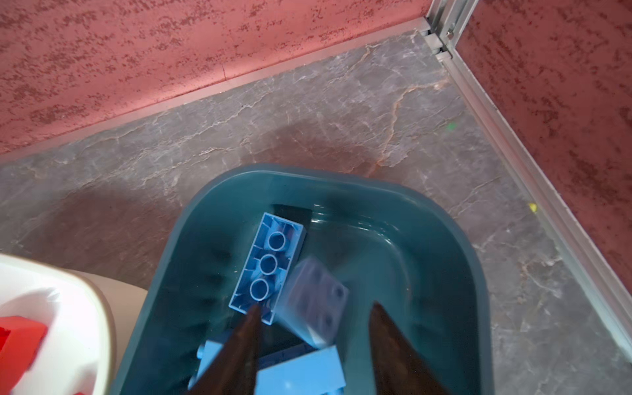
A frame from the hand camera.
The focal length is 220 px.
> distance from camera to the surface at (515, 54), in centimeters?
about 23 centimeters
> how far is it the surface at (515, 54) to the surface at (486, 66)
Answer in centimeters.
about 3 centimeters
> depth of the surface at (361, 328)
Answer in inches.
about 6 inches
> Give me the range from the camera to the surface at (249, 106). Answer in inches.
about 9 inches
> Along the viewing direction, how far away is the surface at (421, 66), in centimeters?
about 23 centimeters
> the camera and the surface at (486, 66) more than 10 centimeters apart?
yes
